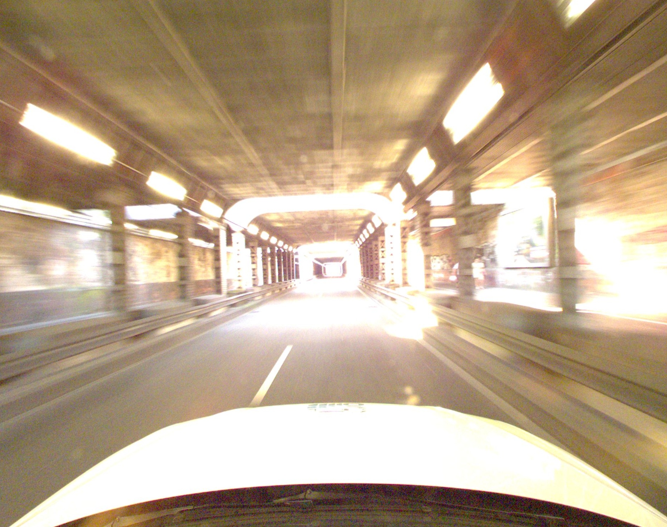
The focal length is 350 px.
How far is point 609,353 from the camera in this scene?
3.11 meters

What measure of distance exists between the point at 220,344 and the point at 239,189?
6758mm

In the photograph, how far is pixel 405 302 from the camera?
483 inches

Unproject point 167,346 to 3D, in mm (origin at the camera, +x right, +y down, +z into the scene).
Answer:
(-3835, 1887, 7988)

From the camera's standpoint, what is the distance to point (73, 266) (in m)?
14.6

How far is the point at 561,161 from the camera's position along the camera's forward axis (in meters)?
4.26

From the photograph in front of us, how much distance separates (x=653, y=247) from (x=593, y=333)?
30.1ft

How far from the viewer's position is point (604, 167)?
11.6 meters

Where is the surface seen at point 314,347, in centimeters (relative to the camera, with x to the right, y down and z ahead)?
(-40, 169, 709)

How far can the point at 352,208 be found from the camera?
18304mm

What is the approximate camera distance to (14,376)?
4.54m

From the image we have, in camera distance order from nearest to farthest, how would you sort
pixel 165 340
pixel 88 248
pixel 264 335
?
1. pixel 165 340
2. pixel 264 335
3. pixel 88 248

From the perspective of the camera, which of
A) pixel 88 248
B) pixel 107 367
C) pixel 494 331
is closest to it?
pixel 494 331

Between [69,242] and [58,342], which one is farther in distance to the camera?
[69,242]

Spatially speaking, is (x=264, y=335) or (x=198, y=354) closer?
(x=198, y=354)

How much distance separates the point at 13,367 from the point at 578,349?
6829mm

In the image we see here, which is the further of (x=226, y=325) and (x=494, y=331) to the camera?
(x=226, y=325)

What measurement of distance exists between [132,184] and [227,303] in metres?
6.24

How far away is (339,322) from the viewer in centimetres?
1064

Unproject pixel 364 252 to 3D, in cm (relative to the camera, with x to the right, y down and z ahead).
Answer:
(267, -98, 3120)

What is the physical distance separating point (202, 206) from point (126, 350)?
21.5 feet

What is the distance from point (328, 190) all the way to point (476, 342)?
954 centimetres

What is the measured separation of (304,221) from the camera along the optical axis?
2235 centimetres
